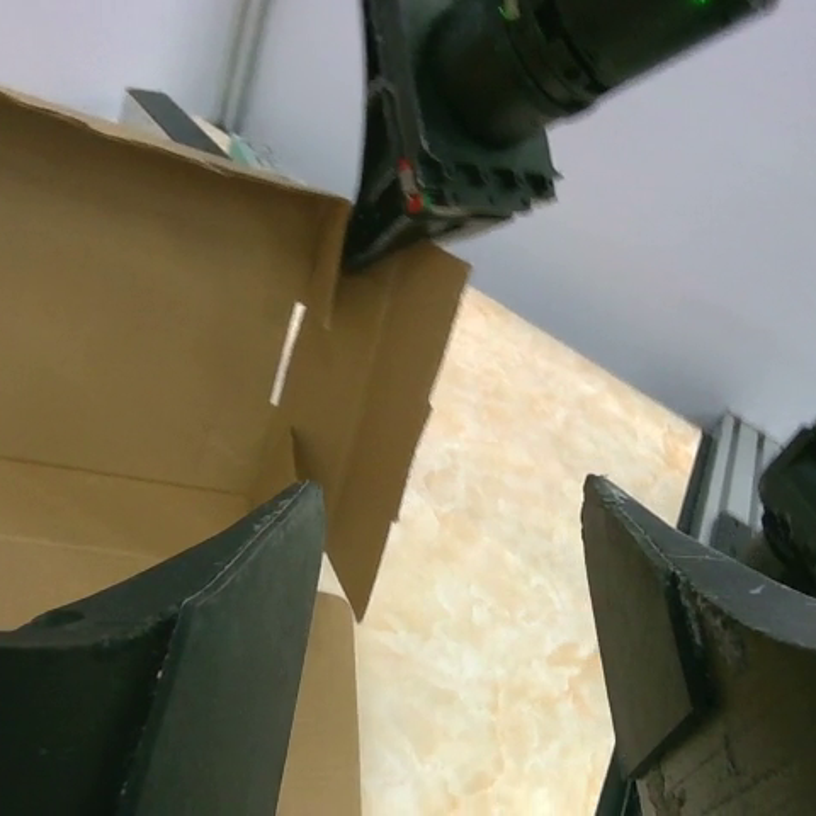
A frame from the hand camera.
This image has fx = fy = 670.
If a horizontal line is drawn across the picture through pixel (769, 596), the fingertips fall above it.
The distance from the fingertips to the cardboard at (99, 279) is 24.6 centimeters.
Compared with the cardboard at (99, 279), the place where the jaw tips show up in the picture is lower.
